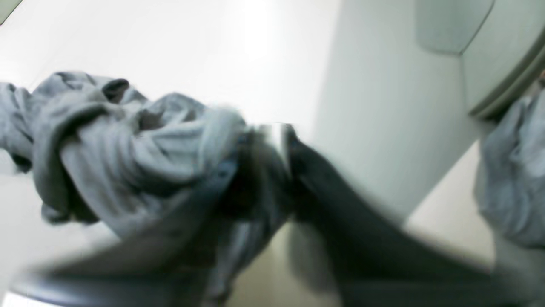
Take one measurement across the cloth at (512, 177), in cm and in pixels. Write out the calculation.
Physical size ~ 13.6 cm
Opposite edges: (512, 105), (512, 240)
Apparent size = 240 - 105 = 135 px
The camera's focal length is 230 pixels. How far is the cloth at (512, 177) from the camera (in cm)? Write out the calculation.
Distance = focal length * physical size / apparent size = 230 * 13.6 / 135 = 23.2 cm
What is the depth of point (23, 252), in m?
0.231
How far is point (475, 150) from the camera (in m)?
0.262
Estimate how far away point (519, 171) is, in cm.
21.1
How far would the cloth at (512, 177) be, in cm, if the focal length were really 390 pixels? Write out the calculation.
Distance = focal length * physical size / apparent size = 390 * 13.6 / 135 = 39.3 cm
